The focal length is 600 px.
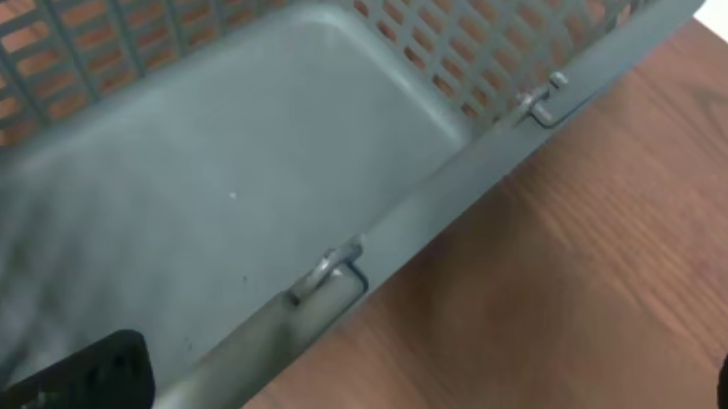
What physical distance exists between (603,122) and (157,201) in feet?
1.299

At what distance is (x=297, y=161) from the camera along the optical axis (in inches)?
18.49

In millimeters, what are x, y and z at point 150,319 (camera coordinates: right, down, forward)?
(-138, 74, 416)

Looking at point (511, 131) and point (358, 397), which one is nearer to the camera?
point (511, 131)

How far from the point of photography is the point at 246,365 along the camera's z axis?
0.172 meters

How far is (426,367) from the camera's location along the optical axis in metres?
0.442

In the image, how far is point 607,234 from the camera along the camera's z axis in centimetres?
50.0

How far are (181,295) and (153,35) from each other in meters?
0.186

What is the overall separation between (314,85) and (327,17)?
0.229 feet

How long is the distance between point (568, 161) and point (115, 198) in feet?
1.216

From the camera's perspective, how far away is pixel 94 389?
0.089 m

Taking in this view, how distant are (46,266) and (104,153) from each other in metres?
0.086

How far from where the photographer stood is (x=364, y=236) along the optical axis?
18.7 cm

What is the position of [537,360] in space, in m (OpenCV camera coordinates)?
(0.132, 0.118, 0.453)

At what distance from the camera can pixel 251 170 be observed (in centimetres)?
46.3

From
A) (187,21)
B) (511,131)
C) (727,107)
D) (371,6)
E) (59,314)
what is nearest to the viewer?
(511,131)

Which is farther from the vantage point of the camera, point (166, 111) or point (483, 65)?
point (166, 111)

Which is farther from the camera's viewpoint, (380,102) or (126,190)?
(380,102)

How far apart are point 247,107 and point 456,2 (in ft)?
0.602

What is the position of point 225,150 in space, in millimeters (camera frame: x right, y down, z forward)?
(-103, -42, 467)

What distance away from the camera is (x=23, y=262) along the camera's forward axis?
0.422 m

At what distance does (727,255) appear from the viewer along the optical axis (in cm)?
50.6

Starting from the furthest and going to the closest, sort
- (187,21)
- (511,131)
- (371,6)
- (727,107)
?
1. (727,107)
2. (371,6)
3. (187,21)
4. (511,131)
